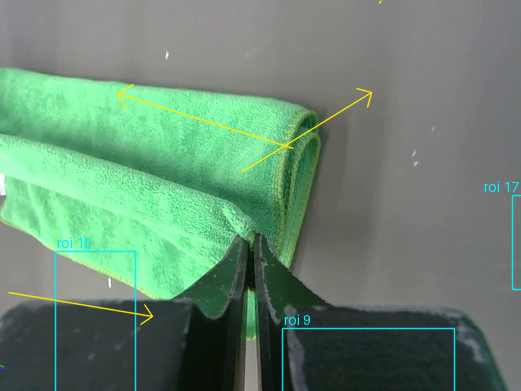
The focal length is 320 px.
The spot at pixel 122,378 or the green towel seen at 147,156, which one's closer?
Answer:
the spot at pixel 122,378
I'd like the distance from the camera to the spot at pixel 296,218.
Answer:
~18.2 centimeters
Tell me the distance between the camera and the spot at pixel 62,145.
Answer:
~26.0 centimeters
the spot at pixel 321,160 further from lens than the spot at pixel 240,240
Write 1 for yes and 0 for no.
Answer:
1
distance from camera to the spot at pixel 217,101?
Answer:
~20.1 centimeters
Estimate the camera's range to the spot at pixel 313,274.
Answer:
~19.0 centimeters
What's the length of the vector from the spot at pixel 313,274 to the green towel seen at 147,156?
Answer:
~13.9 centimeters
